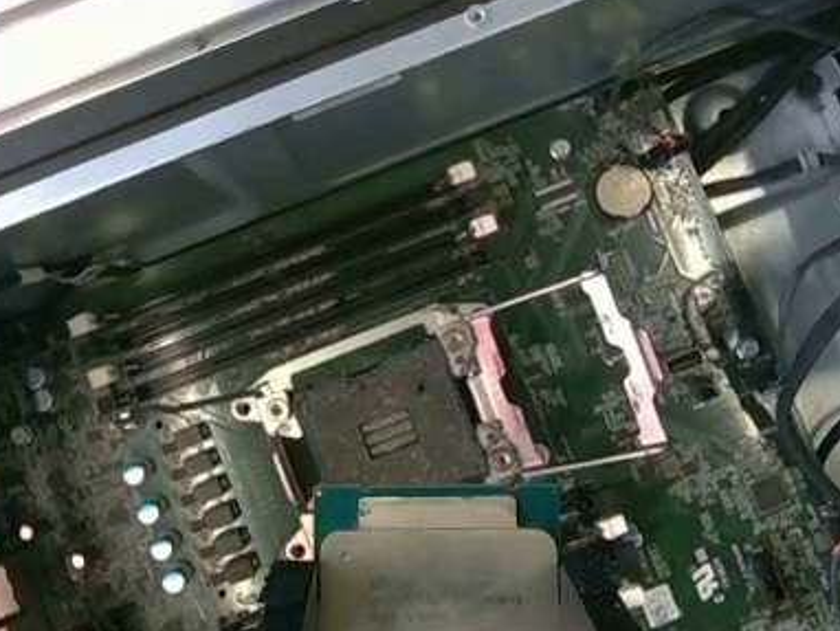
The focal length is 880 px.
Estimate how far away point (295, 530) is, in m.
0.320
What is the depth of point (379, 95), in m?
0.236
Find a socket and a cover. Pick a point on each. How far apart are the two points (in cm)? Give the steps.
Socket: pixel (381, 425), depth ≈ 32.0 cm
Cover: pixel (581, 368), depth ≈ 32.3 cm
Offset across the image ≈ 7.7 cm
Depth offset = 32.3 - 32.0 = 0.3 cm
Total distance = √(offset across the image² + depth offset²) = √(7.7² + 0.3²) = 7.7 cm
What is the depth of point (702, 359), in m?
0.309
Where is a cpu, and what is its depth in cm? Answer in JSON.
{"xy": [436, 627], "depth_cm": 15.3}
